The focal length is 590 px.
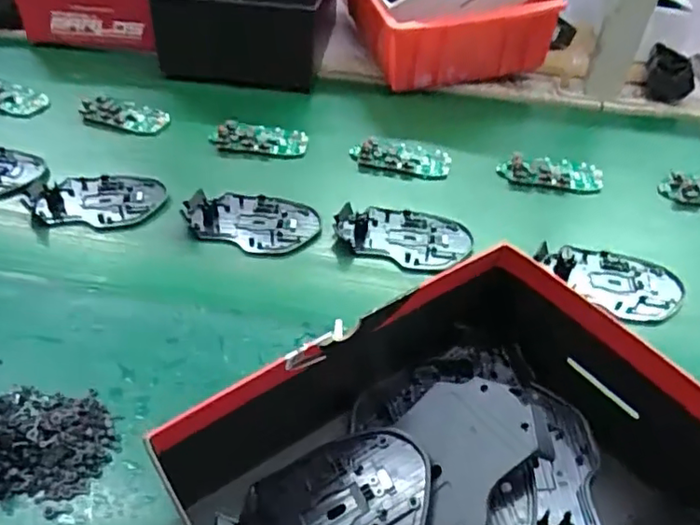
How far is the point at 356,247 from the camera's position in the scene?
0.498 m

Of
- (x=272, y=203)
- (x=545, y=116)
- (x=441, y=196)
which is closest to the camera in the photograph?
(x=272, y=203)

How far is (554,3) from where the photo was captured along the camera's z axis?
0.671 meters

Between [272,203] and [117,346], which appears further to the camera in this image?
[272,203]

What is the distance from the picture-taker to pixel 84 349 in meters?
0.398

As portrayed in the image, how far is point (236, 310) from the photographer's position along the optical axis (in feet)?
1.438

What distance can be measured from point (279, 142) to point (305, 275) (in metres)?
0.188

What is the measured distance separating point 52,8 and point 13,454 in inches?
23.40

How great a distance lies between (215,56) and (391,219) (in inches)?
15.74

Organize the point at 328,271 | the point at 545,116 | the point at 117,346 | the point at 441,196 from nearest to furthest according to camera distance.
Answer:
the point at 117,346 → the point at 328,271 → the point at 441,196 → the point at 545,116

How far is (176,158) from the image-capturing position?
0.577 m

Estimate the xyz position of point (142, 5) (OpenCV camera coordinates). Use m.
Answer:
(-0.242, -0.297, 0.699)

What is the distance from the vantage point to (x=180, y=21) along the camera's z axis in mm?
716

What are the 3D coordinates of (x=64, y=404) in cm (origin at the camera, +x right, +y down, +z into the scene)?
(-17.9, 8.9, 35.8)

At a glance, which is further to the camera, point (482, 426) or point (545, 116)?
point (545, 116)

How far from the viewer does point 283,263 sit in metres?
0.486

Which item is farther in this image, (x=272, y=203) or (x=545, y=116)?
(x=545, y=116)

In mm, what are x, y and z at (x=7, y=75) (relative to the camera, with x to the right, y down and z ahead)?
(-391, -212, 675)

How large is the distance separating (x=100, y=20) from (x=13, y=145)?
0.239 metres

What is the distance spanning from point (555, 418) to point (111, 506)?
0.869ft

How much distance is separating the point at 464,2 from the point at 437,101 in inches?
4.05

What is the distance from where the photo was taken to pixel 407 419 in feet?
1.062

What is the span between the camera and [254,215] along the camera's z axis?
20.60 inches
